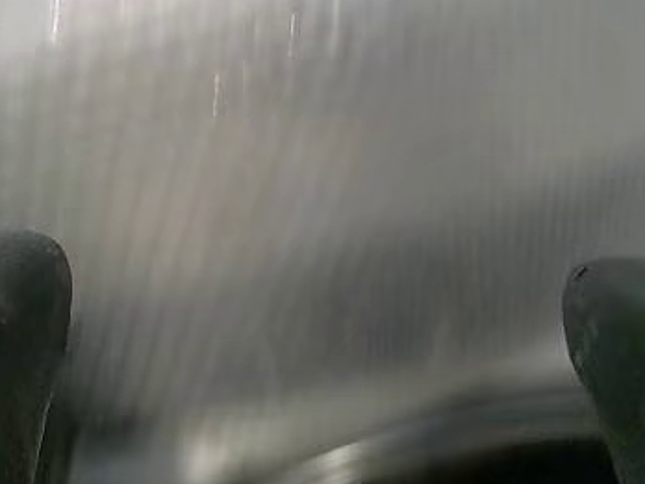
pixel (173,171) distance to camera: 20.6 centimetres
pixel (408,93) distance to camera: 20.9 centimetres
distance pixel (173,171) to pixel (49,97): 3.9 centimetres
